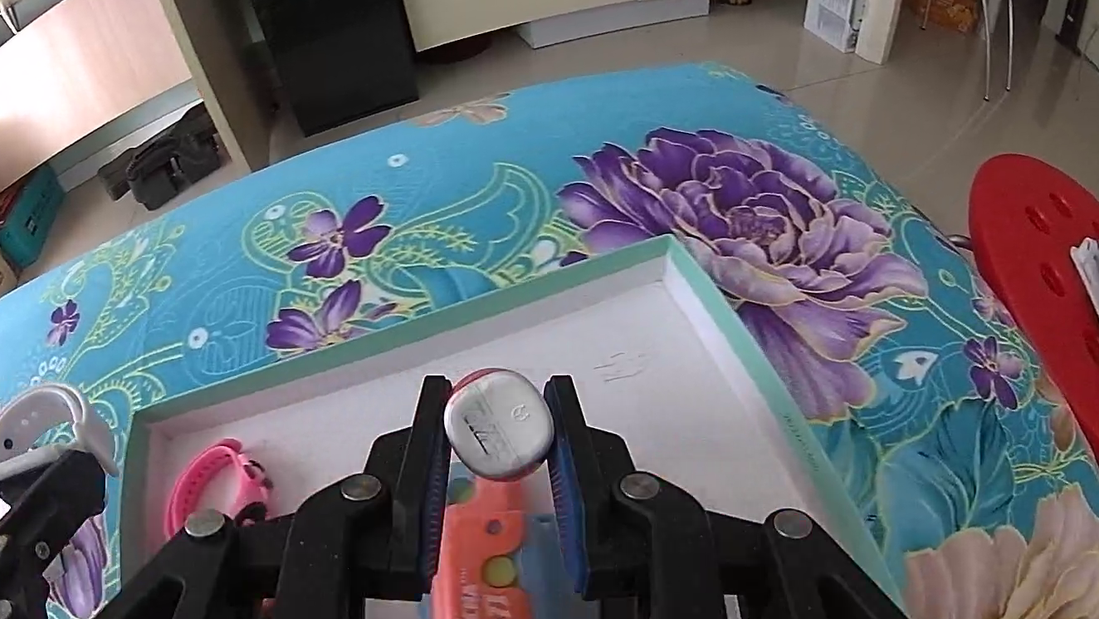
[INFO] object width the small red-and-white tube: 2.0 cm
